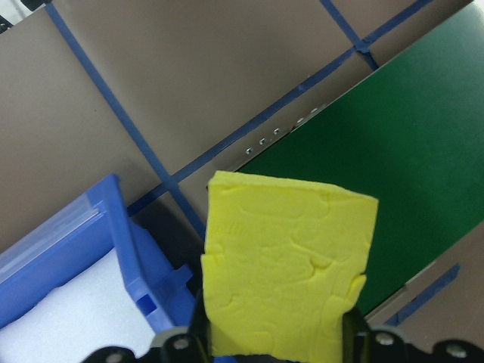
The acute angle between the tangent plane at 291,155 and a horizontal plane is 1°.
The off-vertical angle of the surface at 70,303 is 89°.
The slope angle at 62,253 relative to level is 65°.
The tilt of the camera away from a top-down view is 7°.
